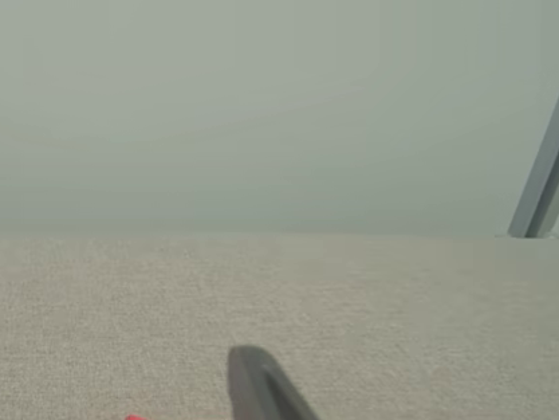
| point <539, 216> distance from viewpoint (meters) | 0.969 |
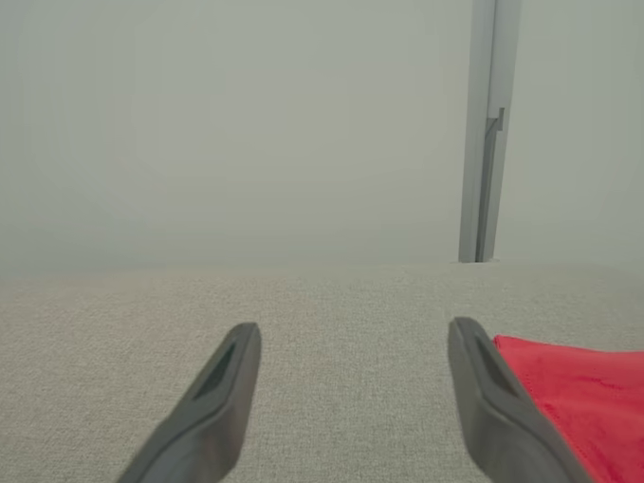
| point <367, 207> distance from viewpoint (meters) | 0.841 |
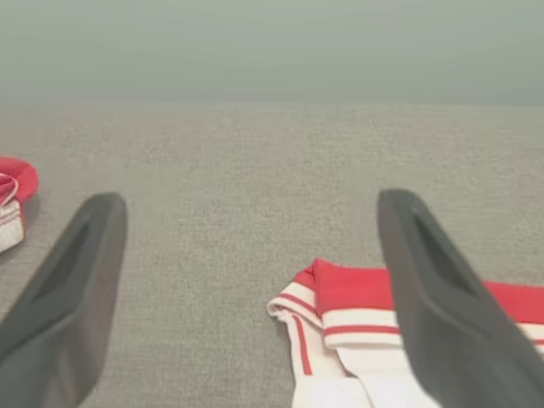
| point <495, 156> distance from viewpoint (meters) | 0.440 |
